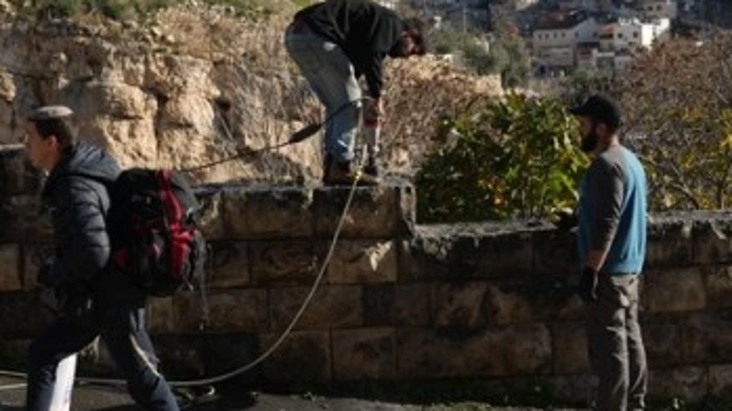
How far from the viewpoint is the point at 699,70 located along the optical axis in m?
16.9

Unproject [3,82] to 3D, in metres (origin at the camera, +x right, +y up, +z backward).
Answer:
(-11.63, 3.92, -40.50)

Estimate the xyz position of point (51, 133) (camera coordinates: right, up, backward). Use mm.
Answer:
(-1301, 298, -5244)

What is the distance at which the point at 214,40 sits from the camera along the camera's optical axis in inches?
1666

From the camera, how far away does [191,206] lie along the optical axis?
17.3ft

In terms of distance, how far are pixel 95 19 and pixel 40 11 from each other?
2.04 meters

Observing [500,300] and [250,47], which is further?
[250,47]

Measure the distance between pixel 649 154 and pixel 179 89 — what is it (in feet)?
96.1

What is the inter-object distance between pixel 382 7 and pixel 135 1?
121 feet

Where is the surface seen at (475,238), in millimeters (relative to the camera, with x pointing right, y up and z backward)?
(570, -168, -6817)

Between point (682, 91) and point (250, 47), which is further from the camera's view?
point (250, 47)

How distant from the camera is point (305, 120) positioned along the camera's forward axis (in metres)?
39.4

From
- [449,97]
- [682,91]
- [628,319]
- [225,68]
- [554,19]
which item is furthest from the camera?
[554,19]

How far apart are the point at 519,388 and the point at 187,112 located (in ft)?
112

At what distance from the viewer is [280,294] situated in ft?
22.2

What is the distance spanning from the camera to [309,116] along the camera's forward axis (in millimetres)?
40091

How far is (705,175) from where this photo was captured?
11983mm

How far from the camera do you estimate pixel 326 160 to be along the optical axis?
6.85 meters

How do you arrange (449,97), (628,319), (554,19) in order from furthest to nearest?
1. (554,19)
2. (449,97)
3. (628,319)

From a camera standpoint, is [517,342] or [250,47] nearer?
[517,342]

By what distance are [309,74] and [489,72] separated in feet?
114

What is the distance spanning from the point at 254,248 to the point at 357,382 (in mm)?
892

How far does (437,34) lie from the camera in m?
47.4
